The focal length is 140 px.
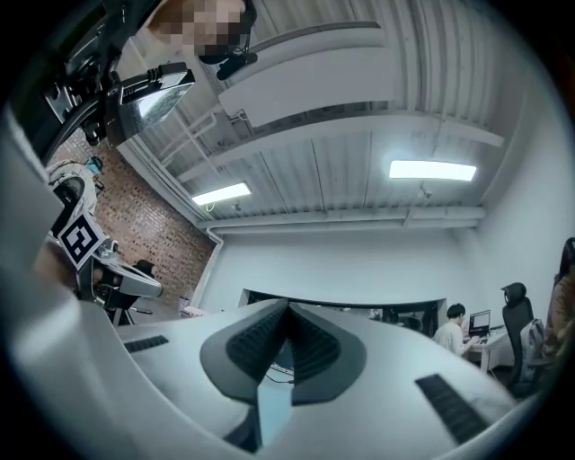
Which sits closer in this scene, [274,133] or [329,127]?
[329,127]

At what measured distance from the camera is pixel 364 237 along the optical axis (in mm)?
2112

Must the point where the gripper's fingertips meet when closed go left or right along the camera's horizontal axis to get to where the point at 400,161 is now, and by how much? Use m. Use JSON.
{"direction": "right", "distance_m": 0.985}

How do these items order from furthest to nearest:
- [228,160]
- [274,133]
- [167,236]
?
[167,236] → [228,160] → [274,133]

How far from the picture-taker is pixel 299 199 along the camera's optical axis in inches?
88.71

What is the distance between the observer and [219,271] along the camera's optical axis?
2572 mm

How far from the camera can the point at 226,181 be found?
2134mm

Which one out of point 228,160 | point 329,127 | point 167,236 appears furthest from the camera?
point 167,236

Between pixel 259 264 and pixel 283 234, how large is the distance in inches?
29.24

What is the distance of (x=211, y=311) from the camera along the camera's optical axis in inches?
82.62

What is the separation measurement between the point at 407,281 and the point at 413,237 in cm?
77.3

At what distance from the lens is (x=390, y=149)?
4.124 ft

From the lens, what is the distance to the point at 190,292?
2.30 metres

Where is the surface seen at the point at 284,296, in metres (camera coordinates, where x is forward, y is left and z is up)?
(2.016, 0.052, -1.098)

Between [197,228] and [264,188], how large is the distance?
1.78 metres

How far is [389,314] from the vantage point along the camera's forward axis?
4.928 feet

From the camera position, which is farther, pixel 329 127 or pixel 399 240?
pixel 399 240

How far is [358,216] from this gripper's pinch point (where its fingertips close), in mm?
1815

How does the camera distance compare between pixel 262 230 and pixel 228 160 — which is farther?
pixel 262 230

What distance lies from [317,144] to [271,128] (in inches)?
22.40

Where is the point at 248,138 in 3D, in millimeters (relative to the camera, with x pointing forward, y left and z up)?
(1400, 464, 1059)

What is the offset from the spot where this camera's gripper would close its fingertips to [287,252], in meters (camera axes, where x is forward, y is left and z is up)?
(2.329, 0.004, -0.400)

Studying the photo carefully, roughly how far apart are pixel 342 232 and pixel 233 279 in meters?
2.23

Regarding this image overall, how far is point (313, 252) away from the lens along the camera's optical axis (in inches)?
89.62

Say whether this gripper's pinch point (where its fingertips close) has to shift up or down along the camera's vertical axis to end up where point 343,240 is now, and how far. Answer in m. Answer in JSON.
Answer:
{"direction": "down", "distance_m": 0.157}

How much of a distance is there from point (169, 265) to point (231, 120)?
2.60 metres

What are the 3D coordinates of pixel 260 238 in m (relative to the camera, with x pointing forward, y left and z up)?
(2.792, 0.577, -0.219)
